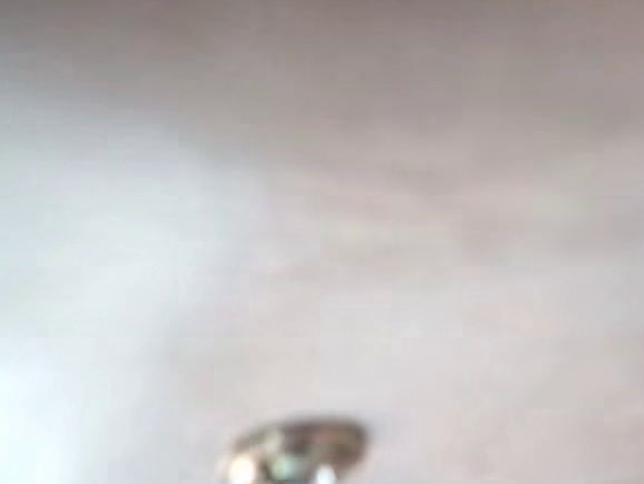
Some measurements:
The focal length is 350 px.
- The spot at (233, 405) — depth, in centimeters?
= 14.6
- The spot at (288, 49) — depth, in centimeters?
= 9.3
- The spot at (523, 274) — depth, in centimeters?
= 13.4
- The spot at (61, 215) — depth, in centimeters?
= 10.3
